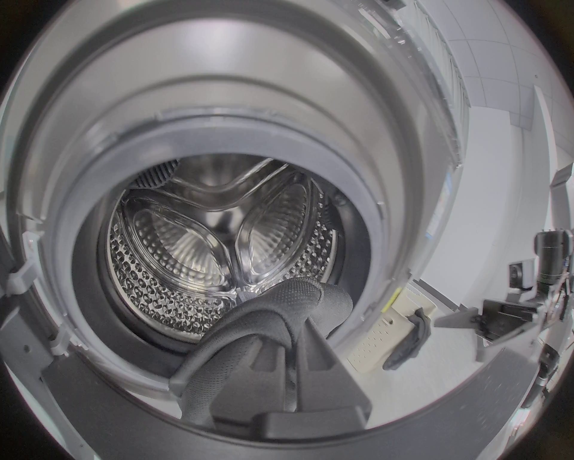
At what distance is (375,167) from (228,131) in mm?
111

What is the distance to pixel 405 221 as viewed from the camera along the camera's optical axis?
0.515 ft

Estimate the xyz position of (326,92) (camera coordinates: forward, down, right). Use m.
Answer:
(0.073, -0.083, 0.024)

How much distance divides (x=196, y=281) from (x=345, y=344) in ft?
1.30

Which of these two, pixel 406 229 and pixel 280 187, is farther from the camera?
pixel 280 187

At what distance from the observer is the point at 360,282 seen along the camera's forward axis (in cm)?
17.6

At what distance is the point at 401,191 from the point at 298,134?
0.13m

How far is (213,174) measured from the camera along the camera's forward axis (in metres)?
0.31

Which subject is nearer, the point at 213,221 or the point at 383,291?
the point at 383,291

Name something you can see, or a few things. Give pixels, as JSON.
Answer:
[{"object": "garment", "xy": [262, 317]}]

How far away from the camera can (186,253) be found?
0.36m

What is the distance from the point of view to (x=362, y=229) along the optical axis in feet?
0.44

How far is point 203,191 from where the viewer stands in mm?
314

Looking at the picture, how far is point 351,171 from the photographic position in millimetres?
96

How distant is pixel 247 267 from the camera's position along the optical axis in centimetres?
44.8

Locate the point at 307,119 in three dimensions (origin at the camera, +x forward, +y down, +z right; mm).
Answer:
(78, -64, 12)

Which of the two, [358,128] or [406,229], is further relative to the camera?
[406,229]

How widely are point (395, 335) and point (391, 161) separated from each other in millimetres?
596
